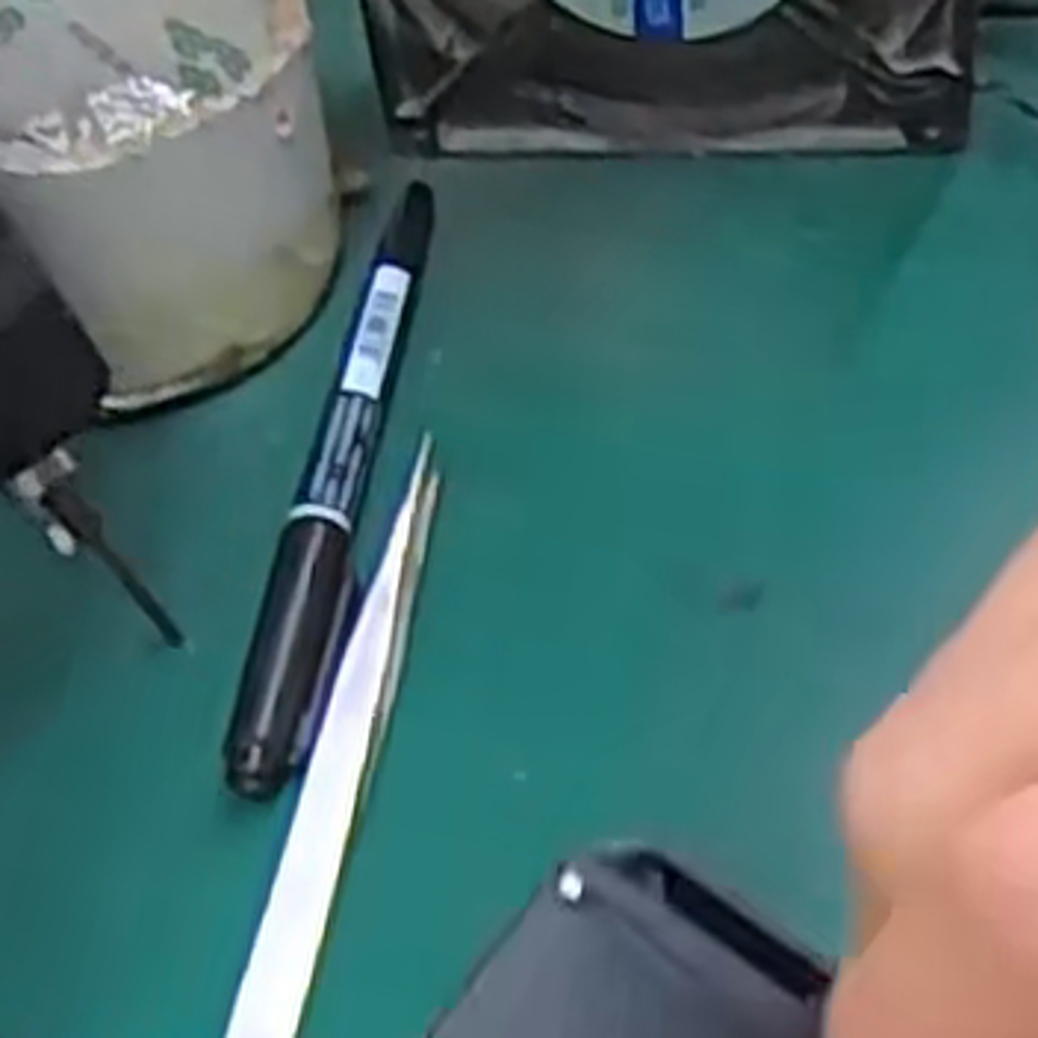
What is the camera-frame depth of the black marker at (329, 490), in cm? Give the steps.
Edge pixels: (423, 180), (252, 801)
Physical span parallel to the image plane ≈ 11.1 cm
Span in the image = √((423 − 252)² + (801 − 180)²) = 644 px
Focal length ≈ 1960 px
Distance from the camera = focal length × physical span ÷ span in the image = 1960 × 11.1 ÷ 644 = 33.8 cm
